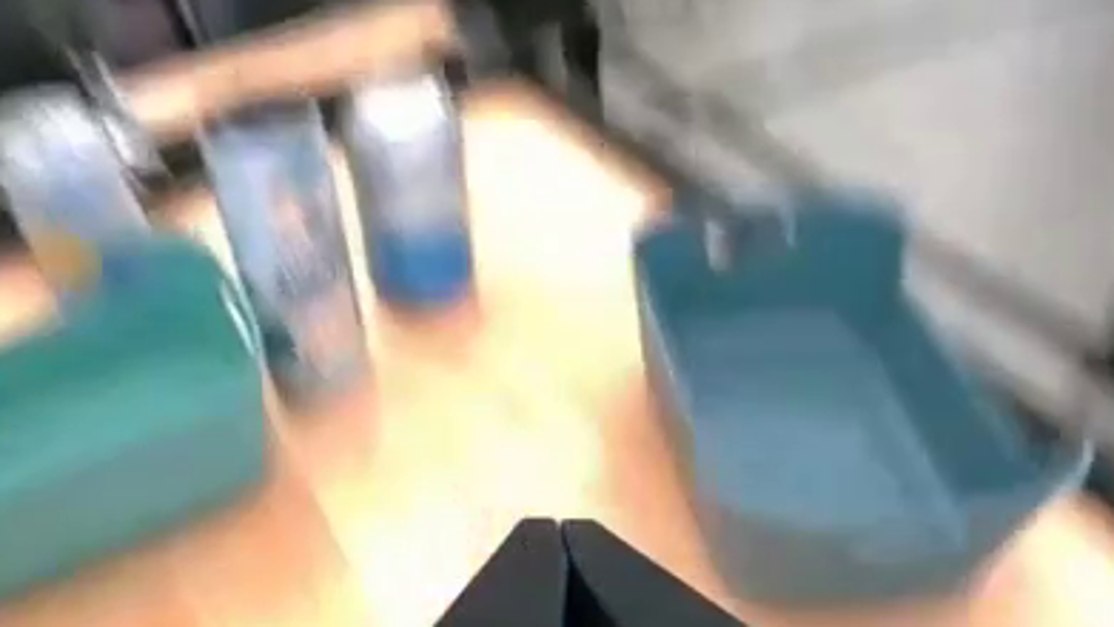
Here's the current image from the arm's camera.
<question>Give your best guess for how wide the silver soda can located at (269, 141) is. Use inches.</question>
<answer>about 2.1 in</answer>
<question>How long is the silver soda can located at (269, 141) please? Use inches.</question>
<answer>about 6.0 in</answer>
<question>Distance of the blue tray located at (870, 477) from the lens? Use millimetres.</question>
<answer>about 436 mm</answer>
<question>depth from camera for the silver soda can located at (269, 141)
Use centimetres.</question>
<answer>about 40.7 cm</answer>
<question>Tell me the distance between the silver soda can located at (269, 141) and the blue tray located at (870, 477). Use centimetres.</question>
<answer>about 31.8 cm</answer>
